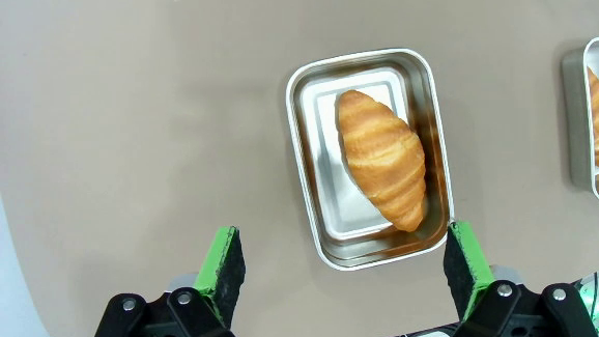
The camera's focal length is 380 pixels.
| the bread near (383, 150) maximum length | 0.127 m |
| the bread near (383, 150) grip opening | 0.068 m |
